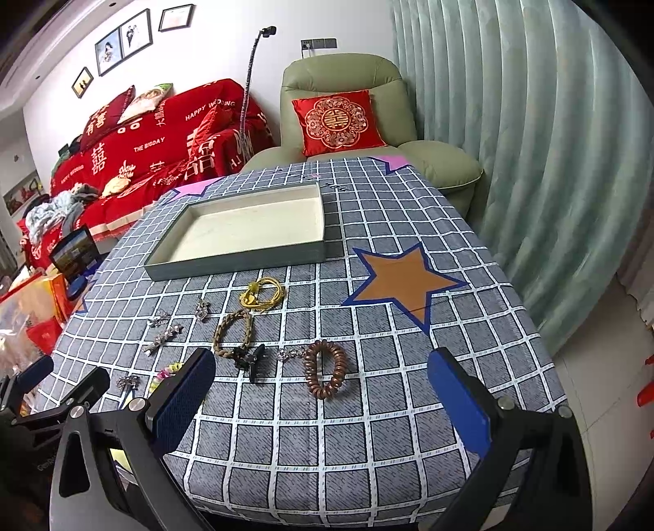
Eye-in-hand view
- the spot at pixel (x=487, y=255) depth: 31.8 cm
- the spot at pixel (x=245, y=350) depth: 25.0 cm
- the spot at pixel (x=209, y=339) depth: 26.4 cm
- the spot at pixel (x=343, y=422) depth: 19.0 cm
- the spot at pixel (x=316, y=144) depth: 109.5 cm
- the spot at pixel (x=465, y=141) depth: 89.9 cm
